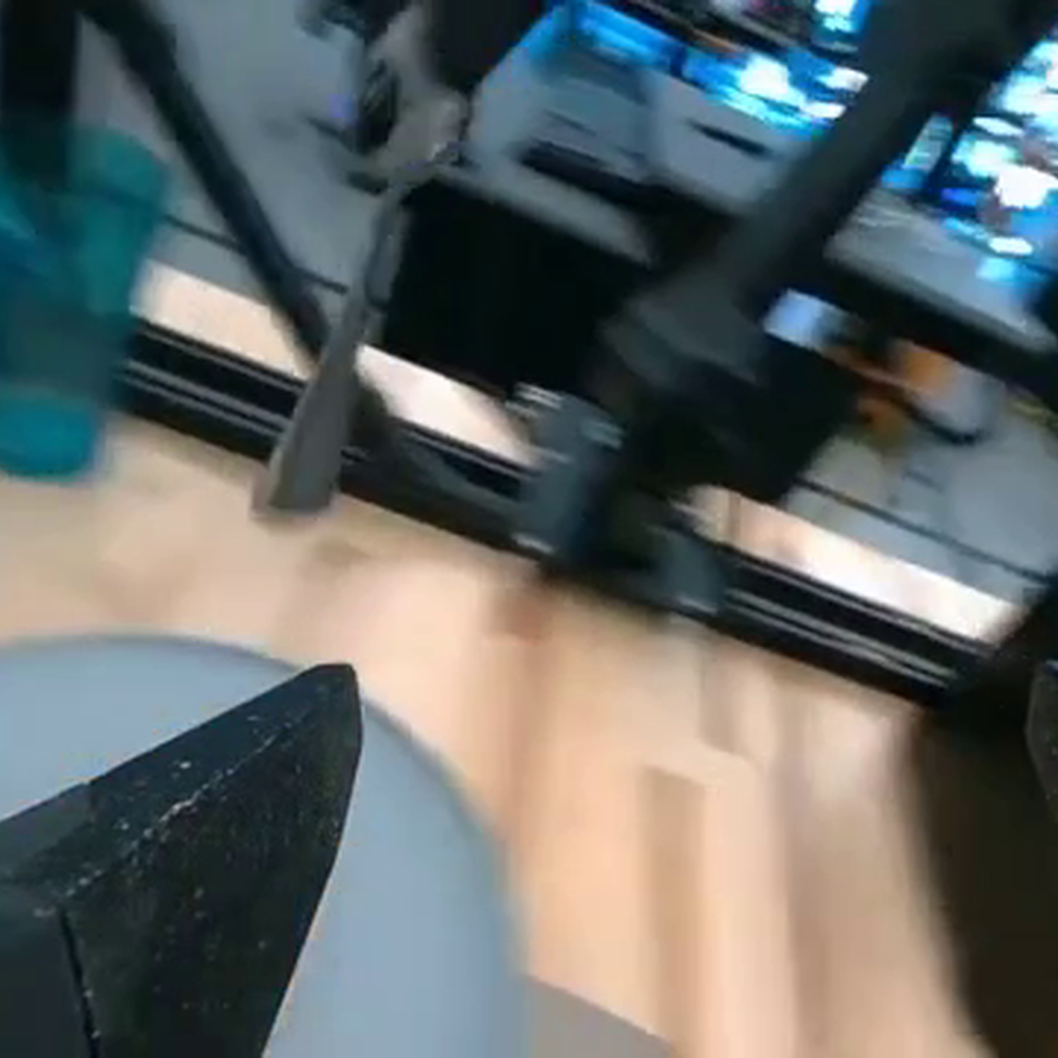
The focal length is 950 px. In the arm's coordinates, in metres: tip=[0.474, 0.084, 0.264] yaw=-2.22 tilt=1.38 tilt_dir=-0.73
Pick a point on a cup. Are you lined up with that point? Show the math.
Cup: at (57, 295)
Spot straight below the gripper: below the picture
Gap right in the picture ≈ -0.228 m
Gap up in the picture ≈ 0.349 m
Picture right, in the arm's axes = (cos(yaw), sin(yaw)) = (cos(-2.22), sin(-2.22)) = (-0.605, -0.797)
Picture up, in the arm's axes = (-sin(yaw), cos(yaw)) = (0.797, -0.605)
Move = gap right × picture right + gap up × picture up = -0.228 × (-0.605, -0.797) + 0.349 × (0.797, -0.605) = (0.416, -0.029) m
New position = tip + move = (0.474, 0.084) + (0.416, -0.029) = (0.890, 0.055) m
Length of the move = √(0.416² + (-0.029)²) = 0.417 m
Lined up (within 0.02 m)? 0.417 ≥ 0.02, so no
